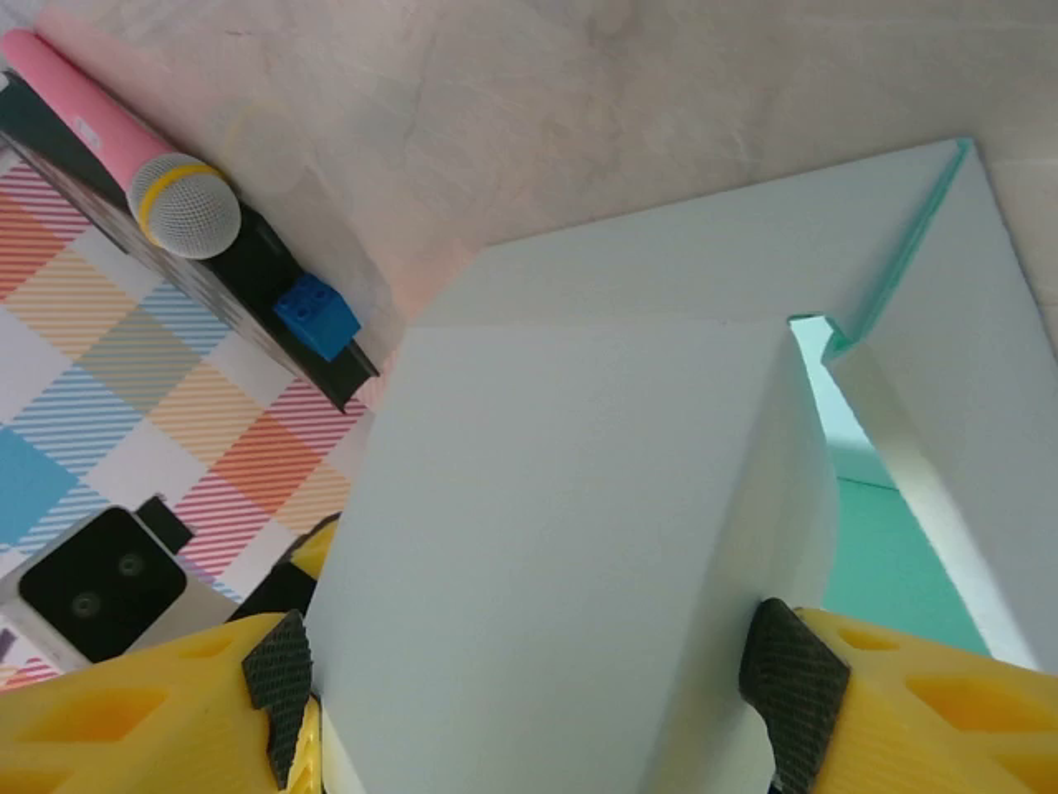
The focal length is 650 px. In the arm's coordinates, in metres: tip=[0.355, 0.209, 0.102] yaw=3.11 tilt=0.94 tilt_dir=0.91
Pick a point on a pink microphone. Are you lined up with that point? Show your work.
Pink microphone: pixel (116, 141)
Going straight down, the gripper lands at: (531, 644)
Offset right in the image ≈ -0.337 m
Offset up in the image ≈ -0.163 m (measured in the arm's xy plane; from this camera angle, the point appears above the landing spot)
Image right, in the arm's axes = (cos(yaw), sin(yaw)) = (cos(3.11), sin(3.11)) = (-1.000, 0.032)
Image up, in the arm's axes = (-sin(yaw), cos(yaw)) = (-0.032, -1.000)
Move = offset right × image right + offset up × image up = -0.337 × (-1.000, 0.032) + (-0.163) × (-0.032, -1.000) = (0.342, 0.152) m
New position = tip + move = (0.355, 0.209) + (0.342, 0.152) = (0.697, 0.361) m
Distance to move = √(0.342² + 0.152²) = 0.374 m
Lined up (within 0.02 m)? 0.374 ≥ 0.02, so no
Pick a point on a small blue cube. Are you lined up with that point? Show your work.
Small blue cube: pixel (318, 311)
Going straight down, the gripper lands at: (531, 644)
Offset right in the image ≈ -0.225 m
Offset up in the image ≈ -0.242 m (measured in the arm's xy plane; from this camera angle, the point appears above the landing spot)
Image right, in the arm's axes = (cos(yaw), sin(yaw)) = (cos(3.11), sin(3.11)) = (-1.000, 0.032)
Image up, in the arm's axes = (-sin(yaw), cos(yaw)) = (-0.032, -1.000)
Move = offset right × image right + offset up × image up = -0.225 × (-1.000, 0.032) + (-0.242) × (-0.032, -1.000) = (0.233, 0.235) m
New position = tip + move = (0.355, 0.209) + (0.233, 0.235) = (0.588, 0.444) m
Distance to move = √(0.233² + 0.235²) = 0.331 m
Lined up (within 0.02 m)? 0.331 ≥ 0.02, so no
